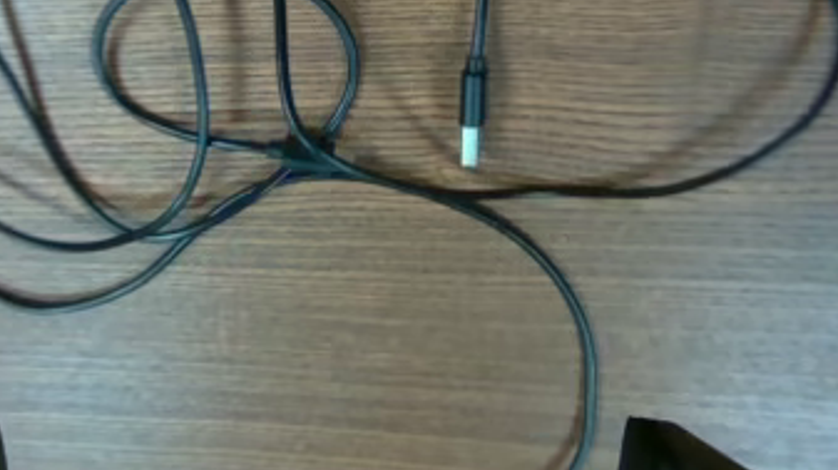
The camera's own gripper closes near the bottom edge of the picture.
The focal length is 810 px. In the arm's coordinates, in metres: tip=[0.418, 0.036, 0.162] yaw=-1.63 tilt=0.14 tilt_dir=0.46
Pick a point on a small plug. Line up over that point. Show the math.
Small plug: at (471, 93)
Where the gripper would land: (363, 111)
Gap right in the image: about 0.033 m
Gap up in the image: about 0.009 m
Image right, in the arm's axes = (cos(yaw), sin(yaw)) = (cos(-1.63), sin(-1.63)) = (-0.059, -0.998)
Image up, in the arm's axes = (-sin(yaw), cos(yaw)) = (0.998, -0.059)
Move = gap right * image right + gap up * image up = 0.033 * (-0.059, -0.998) + 0.009 * (0.998, -0.059) = (0.007, -0.033) m
Goal = tip + move = (0.418, 0.036) + (0.007, -0.033) = (0.425, 0.003) m
Length of the move = sqrt(0.007^2 + (-0.033)^2) = 0.034 m
Lined up already (within 0.02 m)? 0.034 >= 0.02, so no
